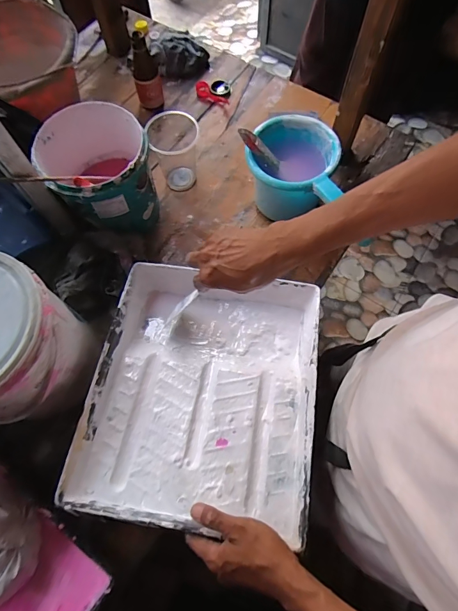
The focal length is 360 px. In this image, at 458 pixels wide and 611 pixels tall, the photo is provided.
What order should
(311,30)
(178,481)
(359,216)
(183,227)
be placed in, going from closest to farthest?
(359,216), (178,481), (183,227), (311,30)

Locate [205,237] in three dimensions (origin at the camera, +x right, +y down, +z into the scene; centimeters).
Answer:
(-4.4, -12.5, 66.8)

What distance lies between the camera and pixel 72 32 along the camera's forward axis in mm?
627

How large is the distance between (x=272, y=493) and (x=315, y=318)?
0.24m

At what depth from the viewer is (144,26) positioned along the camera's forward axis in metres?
0.85

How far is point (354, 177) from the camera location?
69.8cm

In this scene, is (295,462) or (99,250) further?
(99,250)

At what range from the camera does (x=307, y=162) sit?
24.27 inches

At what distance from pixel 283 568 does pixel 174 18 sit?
2721 millimetres

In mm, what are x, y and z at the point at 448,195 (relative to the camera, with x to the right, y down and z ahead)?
(194, -97, 321)

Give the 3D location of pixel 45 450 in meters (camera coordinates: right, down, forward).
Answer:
(-0.271, 0.214, 0.538)

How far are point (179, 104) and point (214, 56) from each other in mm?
160

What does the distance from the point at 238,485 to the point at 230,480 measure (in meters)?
0.01

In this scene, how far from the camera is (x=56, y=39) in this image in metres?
0.71

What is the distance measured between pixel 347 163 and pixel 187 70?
16.37 inches

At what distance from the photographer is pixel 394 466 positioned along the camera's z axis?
283mm

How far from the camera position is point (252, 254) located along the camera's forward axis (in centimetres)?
37.6

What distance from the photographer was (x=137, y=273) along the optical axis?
57.3cm

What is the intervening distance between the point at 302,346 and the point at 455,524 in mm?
325

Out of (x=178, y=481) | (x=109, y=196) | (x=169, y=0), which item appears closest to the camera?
(x=178, y=481)

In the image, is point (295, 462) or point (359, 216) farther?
point (295, 462)

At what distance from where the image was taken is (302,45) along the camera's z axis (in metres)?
1.24

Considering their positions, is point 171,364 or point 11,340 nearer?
point 11,340
